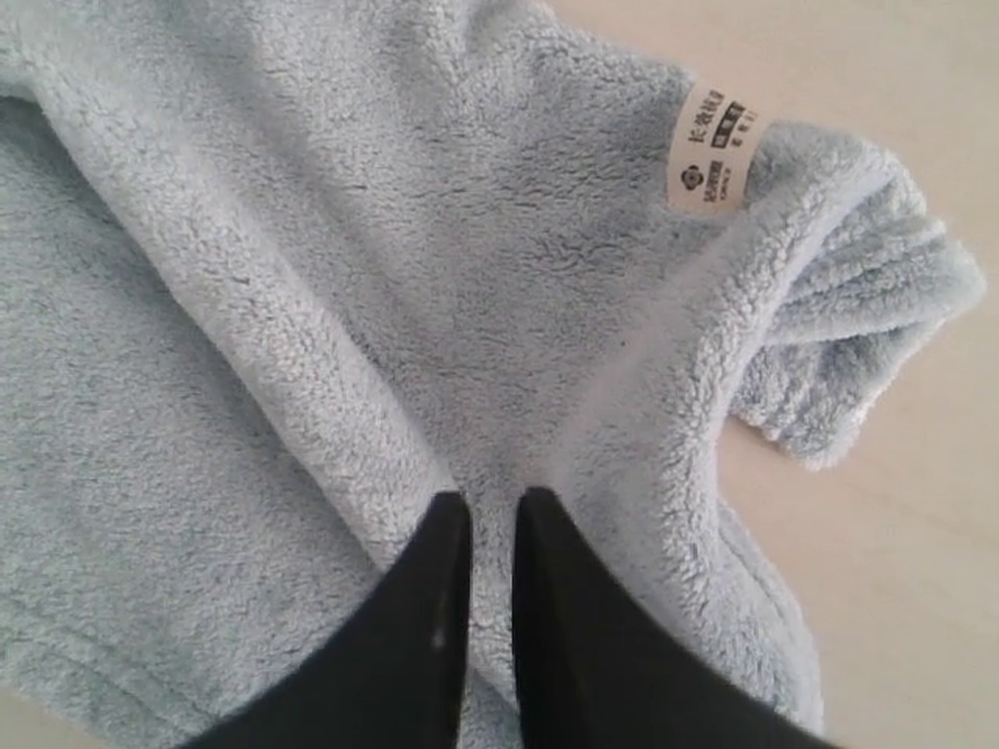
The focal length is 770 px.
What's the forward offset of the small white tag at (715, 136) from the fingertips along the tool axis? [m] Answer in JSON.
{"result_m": 0.101}

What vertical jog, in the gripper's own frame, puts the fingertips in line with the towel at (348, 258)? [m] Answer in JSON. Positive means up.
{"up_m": 0.017}

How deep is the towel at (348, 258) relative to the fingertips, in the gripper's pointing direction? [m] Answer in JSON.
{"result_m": 0.115}

